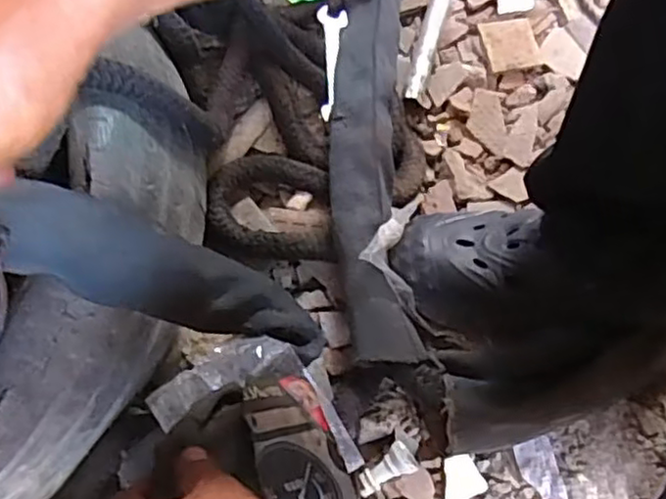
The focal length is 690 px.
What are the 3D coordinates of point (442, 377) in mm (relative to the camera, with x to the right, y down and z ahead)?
(84, 98, 528)

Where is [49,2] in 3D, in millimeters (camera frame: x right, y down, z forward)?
(-89, -77, 216)

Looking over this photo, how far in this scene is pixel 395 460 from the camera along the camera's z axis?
527 mm

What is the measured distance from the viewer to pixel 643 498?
1.804 ft

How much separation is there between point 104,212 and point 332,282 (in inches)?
9.82

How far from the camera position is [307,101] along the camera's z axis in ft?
2.312

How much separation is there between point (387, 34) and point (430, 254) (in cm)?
23.7

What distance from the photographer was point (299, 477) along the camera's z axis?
372mm

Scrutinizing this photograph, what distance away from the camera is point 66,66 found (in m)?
0.227

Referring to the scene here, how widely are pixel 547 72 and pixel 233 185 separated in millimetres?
359

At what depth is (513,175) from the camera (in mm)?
679

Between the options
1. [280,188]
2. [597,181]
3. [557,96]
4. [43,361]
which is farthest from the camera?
[557,96]

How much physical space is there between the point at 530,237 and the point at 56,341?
0.356 metres

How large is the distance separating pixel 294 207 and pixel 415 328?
0.559ft

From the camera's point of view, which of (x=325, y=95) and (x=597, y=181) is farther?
(x=325, y=95)

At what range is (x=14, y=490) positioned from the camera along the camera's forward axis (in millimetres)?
433

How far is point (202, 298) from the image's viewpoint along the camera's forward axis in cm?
45.8

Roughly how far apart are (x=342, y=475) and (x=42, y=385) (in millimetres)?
187

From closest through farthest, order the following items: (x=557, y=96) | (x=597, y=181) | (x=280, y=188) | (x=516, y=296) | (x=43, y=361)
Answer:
(x=43, y=361) < (x=597, y=181) < (x=516, y=296) < (x=280, y=188) < (x=557, y=96)

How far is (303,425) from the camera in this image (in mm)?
405

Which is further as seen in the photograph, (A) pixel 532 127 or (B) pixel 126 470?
(A) pixel 532 127

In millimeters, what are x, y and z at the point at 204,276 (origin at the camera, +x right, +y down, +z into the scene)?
(-86, 18, 458)

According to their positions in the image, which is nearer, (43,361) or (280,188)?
(43,361)
